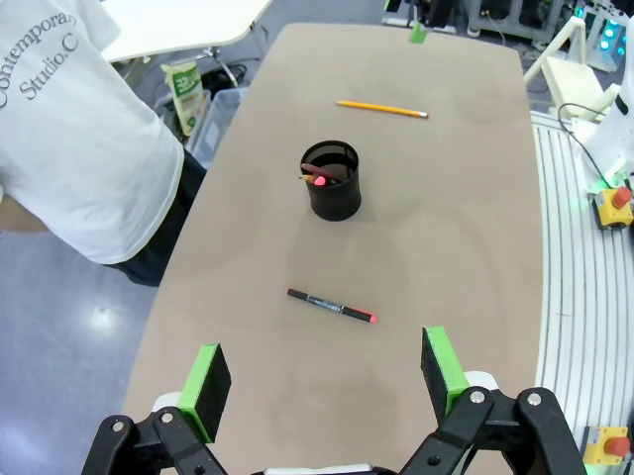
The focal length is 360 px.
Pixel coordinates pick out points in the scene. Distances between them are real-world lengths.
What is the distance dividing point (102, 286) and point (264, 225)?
155.2cm

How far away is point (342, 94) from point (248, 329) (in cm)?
48.7

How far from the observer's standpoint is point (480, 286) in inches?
19.51

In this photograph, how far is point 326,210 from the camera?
54.3cm

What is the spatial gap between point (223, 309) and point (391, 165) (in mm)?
365

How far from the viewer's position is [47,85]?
0.43 meters

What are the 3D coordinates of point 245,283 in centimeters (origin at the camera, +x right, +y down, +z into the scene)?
(-11.4, 6.0, 54.7)

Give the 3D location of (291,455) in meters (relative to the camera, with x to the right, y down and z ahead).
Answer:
(-0.037, 0.288, 0.433)

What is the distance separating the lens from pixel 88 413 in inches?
55.63

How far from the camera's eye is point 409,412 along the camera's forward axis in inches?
17.27

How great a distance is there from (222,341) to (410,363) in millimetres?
275

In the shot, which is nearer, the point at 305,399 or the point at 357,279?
the point at 305,399

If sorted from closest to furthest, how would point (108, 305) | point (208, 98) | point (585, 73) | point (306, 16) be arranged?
point (585, 73) < point (108, 305) < point (208, 98) < point (306, 16)

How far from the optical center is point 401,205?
0.57 meters

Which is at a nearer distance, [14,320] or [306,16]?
[14,320]

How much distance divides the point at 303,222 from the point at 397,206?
0.15 m

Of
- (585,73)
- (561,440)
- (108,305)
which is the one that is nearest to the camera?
(561,440)

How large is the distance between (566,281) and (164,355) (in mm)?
751

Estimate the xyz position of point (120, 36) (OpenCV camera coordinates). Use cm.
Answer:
(-71.5, -75.2, 100.2)

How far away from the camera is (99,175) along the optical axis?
23.16 inches

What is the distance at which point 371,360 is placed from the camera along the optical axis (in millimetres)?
475

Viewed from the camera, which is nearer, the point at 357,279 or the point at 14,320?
the point at 357,279

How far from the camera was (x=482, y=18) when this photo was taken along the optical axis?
6.339ft
